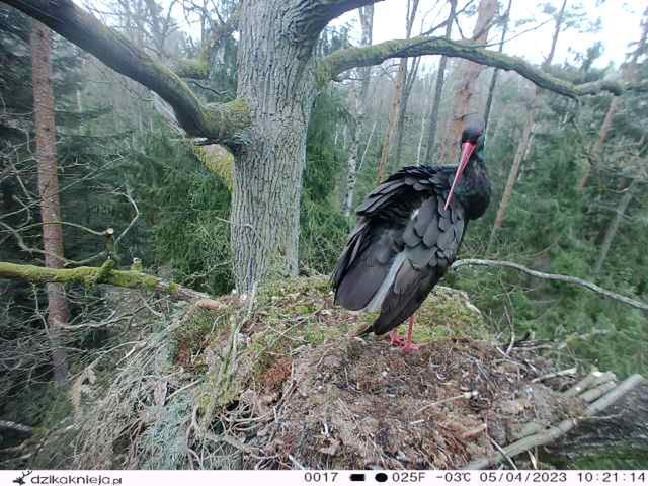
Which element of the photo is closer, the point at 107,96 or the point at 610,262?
the point at 610,262

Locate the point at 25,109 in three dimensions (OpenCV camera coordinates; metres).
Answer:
(-4.55, -2.03, 5.03)

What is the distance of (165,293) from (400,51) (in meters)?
2.60

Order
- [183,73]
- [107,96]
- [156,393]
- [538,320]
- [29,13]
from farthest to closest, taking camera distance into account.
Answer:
[107,96], [538,320], [183,73], [156,393], [29,13]

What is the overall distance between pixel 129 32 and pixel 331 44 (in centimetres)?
400

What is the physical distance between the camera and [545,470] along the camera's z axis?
129cm

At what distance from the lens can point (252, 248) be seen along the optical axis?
275cm

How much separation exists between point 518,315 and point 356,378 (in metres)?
7.54

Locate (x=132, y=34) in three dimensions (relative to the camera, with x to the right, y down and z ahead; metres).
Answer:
(-4.23, -4.58, 7.26)

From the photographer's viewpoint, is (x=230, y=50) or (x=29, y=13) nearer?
(x=29, y=13)

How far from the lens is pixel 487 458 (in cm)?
135

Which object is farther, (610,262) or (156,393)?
(610,262)

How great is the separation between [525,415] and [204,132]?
2.32 meters

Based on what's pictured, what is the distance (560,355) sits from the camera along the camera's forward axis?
212cm

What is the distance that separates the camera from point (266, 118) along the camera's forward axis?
248 cm

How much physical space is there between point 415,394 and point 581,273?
27.3 feet

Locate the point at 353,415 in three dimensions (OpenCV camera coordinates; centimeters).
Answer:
(13, 76, 144)

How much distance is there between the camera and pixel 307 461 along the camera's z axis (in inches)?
51.6

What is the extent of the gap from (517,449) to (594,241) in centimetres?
1016

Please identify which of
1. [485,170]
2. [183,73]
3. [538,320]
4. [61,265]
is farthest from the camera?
[538,320]

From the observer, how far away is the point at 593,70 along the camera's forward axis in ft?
20.8

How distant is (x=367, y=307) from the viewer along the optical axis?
1702 millimetres

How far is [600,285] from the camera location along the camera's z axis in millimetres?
7930
